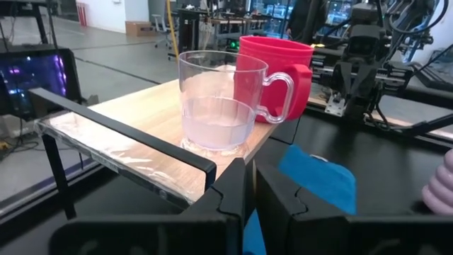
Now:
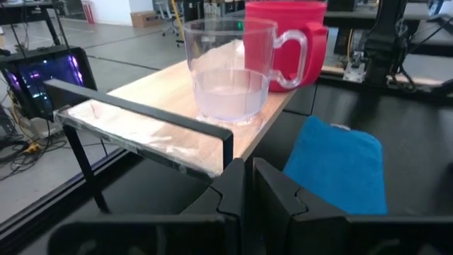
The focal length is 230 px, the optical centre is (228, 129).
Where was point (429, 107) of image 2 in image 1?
[400, 146]
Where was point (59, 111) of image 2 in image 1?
[41, 120]
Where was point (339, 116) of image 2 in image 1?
[318, 147]
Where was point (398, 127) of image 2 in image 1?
[372, 163]
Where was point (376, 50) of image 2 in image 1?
[356, 89]
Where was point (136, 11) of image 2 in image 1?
[132, 20]
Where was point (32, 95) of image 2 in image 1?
[9, 91]
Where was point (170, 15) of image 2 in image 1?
[165, 28]
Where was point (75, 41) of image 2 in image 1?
[64, 41]
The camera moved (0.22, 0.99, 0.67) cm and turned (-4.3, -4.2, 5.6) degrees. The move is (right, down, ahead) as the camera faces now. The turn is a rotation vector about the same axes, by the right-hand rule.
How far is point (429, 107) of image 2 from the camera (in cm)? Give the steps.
In image 1: (400, 146)
Lens distortion: small
Corrected for the turn = (400, 146) rotated by (4.3, 4.2, -5.6) degrees = (428, 110)
Parallax in y = 110 - 107 = 3 px, too small to triangulate
Depth ≈ 53.8 cm
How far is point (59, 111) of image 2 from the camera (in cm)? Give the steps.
In image 1: (41, 120)
Lens distortion: small
Corrected for the turn = (41, 120) rotated by (4.3, 4.2, -5.6) degrees = (66, 120)
Parallax in y = 120 - 111 = 9 px, too small to triangulate
Depth ≈ 23.3 cm
